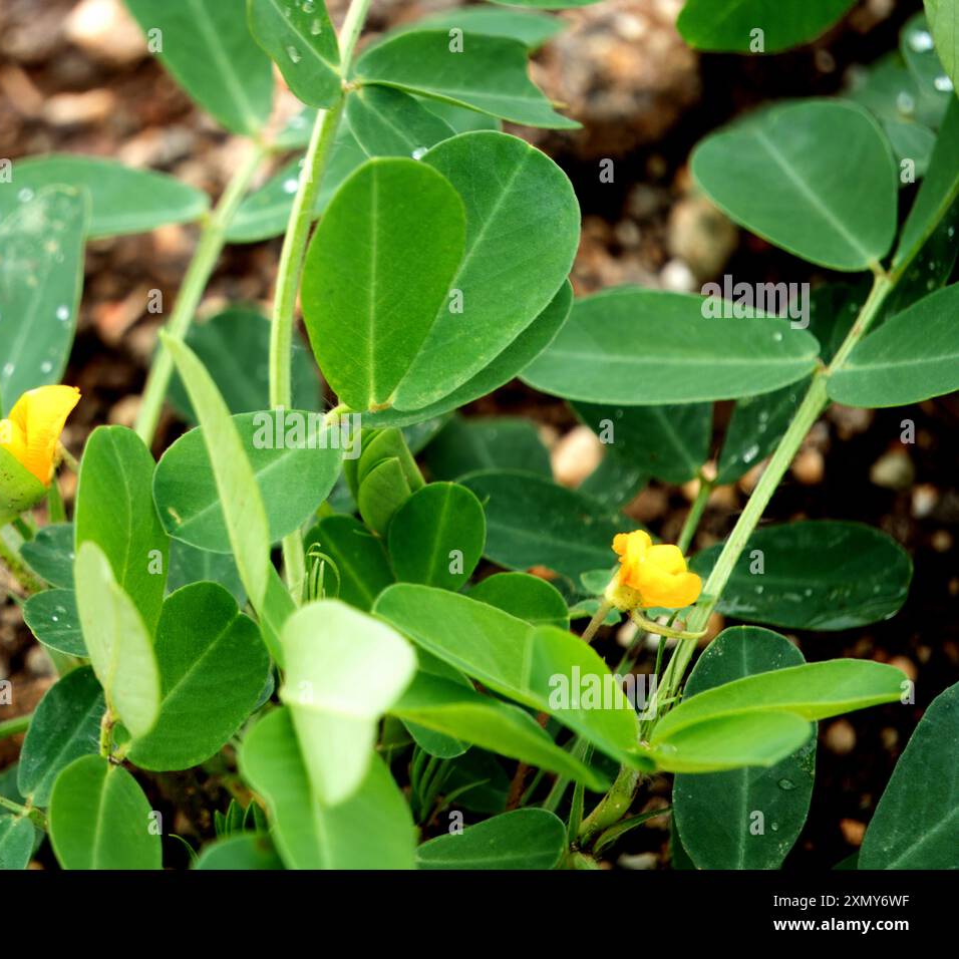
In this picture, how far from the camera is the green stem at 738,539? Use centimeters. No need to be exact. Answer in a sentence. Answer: The camera sees the green stem at 738,539 at a depth of 25 cm.
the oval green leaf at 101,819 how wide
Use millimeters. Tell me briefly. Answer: The oval green leaf at 101,819 measures 15 mm across.
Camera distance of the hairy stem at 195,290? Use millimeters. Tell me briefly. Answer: The depth of the hairy stem at 195,290 is 300 mm.
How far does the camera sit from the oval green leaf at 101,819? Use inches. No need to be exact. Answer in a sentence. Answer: Relative to the camera, the oval green leaf at 101,819 sits at a depth of 9 in.
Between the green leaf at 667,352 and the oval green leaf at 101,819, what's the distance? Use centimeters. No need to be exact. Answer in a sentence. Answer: The estimated distance from the oval green leaf at 101,819 to the green leaf at 667,352 is 10 cm.
